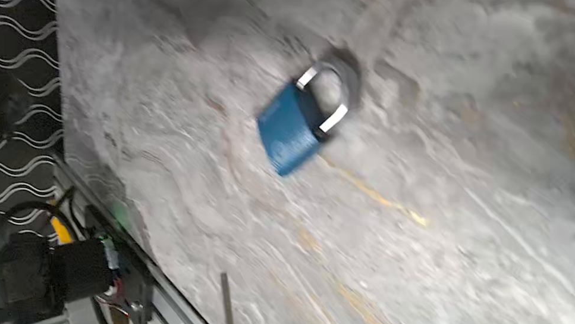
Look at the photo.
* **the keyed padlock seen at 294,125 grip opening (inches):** 1.3
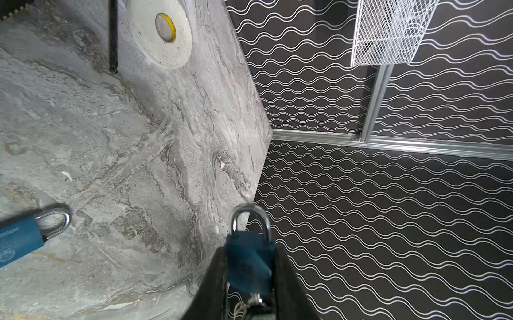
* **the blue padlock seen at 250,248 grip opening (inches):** 0.9
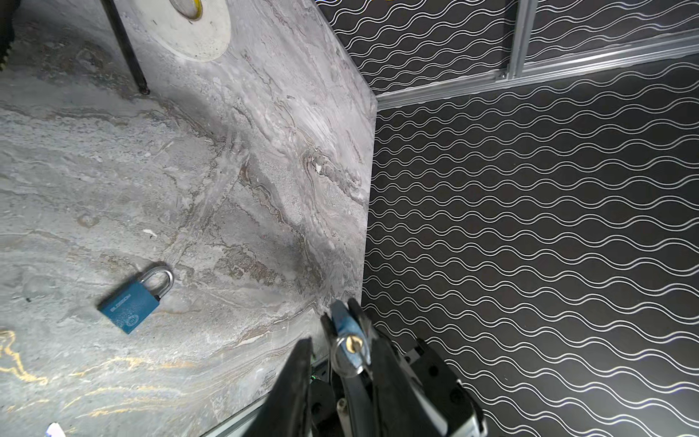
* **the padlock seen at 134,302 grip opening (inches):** 1.4
